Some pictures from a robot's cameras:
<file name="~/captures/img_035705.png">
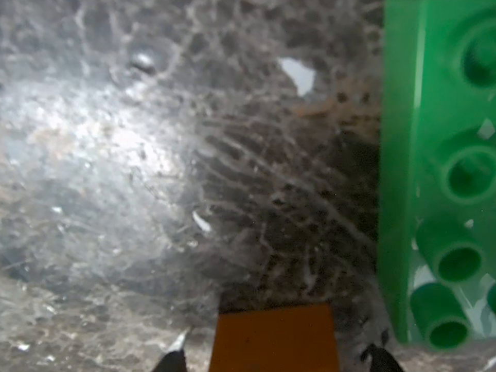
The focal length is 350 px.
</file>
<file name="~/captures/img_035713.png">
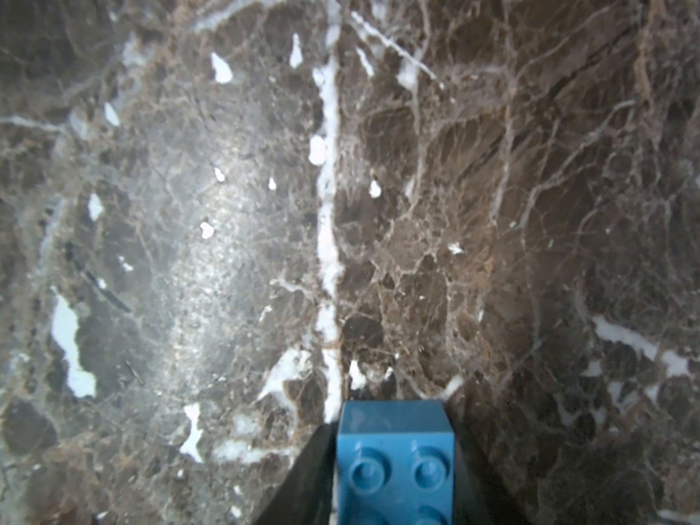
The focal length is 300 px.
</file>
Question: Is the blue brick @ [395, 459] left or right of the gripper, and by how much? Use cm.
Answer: 0.2 cm right

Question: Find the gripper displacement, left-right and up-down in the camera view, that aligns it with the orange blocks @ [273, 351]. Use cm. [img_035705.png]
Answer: 0.0 cm right, 1.3 cm up

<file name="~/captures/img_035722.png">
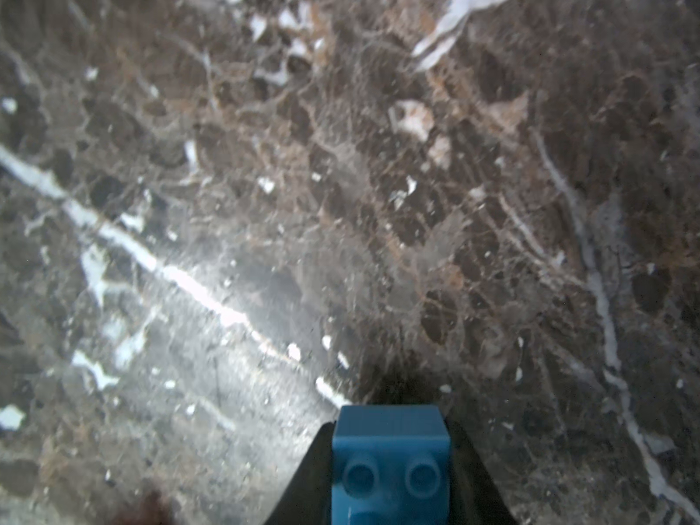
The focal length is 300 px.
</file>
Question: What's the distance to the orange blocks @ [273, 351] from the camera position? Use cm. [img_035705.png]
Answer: About 8.5 cm

